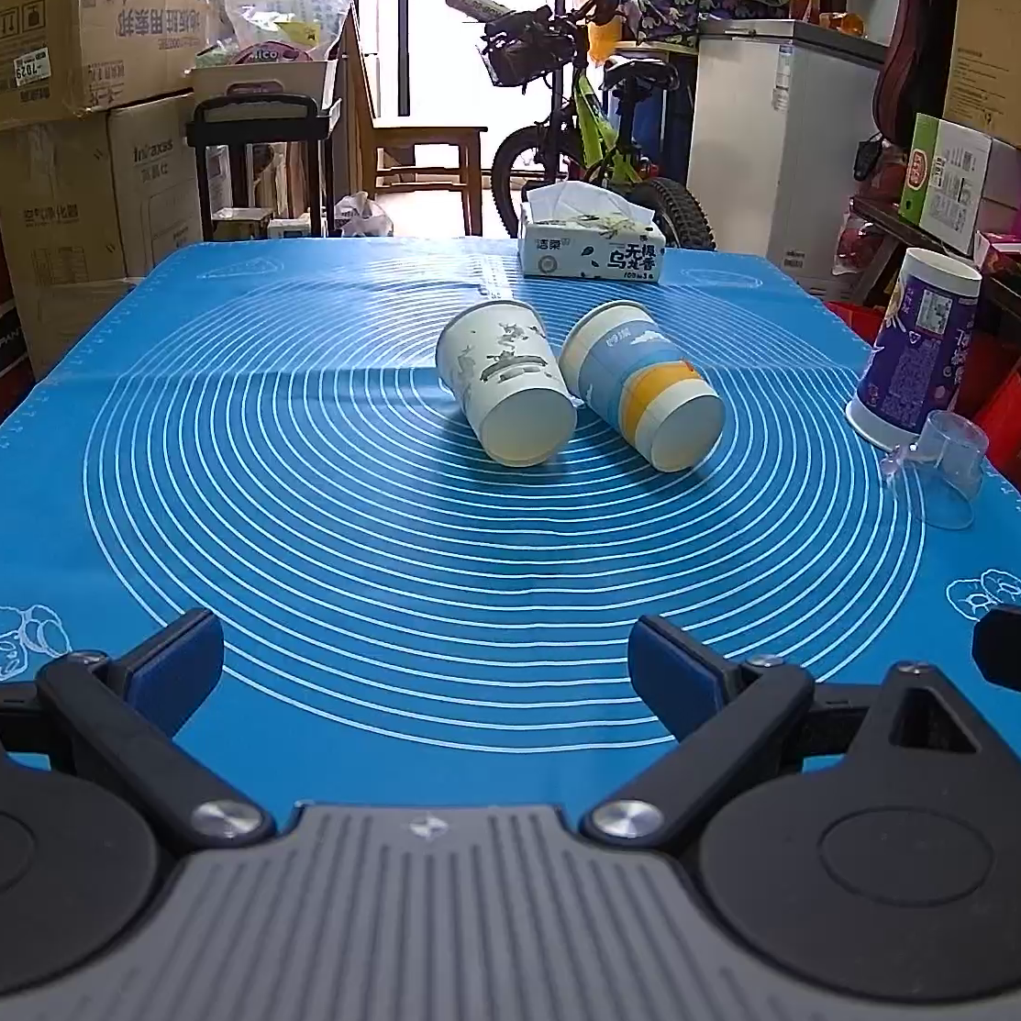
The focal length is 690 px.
> Suppose a detector swapped the horizontal pixel positions of the purple cup at pixel <916, 349> and the blue cup at pixel <646, 390>, with x growing rightward. Would the x-value it gives the purple cup at pixel <916, 349> be too small or too large?
Too small.
> For a narrow frame that holds only half the photo, left or right, which half should go in so the purple cup at pixel <916, 349> is excluded?
Left.
